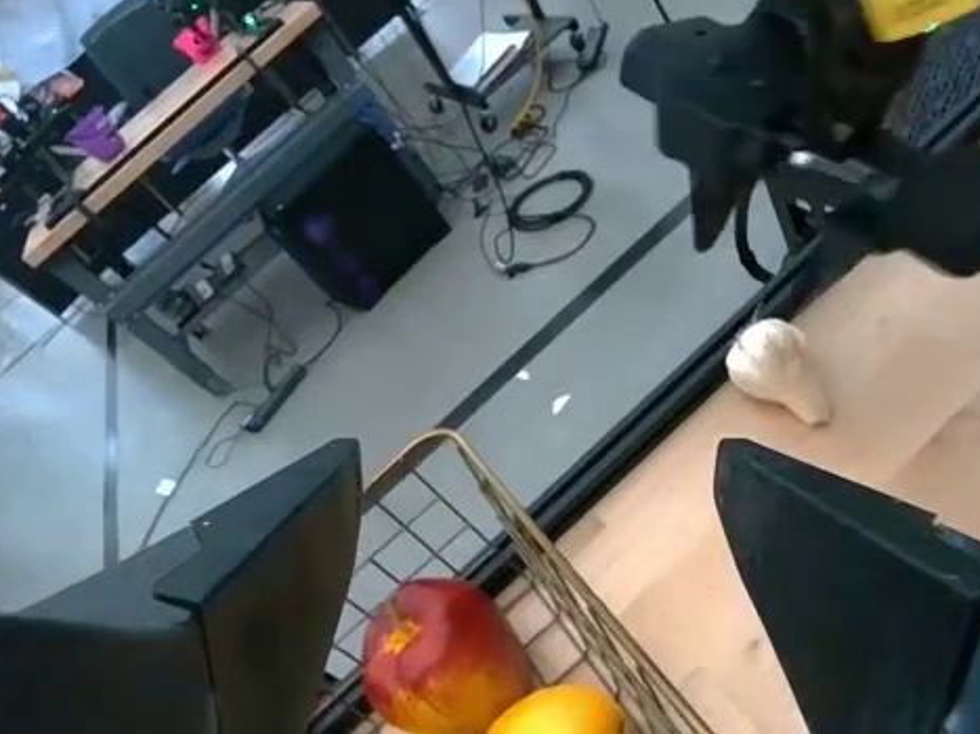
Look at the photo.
Query: Which side of the garlic at (x=773, y=374) would you tap to send it away from the middle of the picture, right or left?
Result: left
Query: If this photo were mirrored left-to-right, would the red apple at (x=445, y=663) then appear to the right of the garlic at (x=773, y=374)?
Result: yes
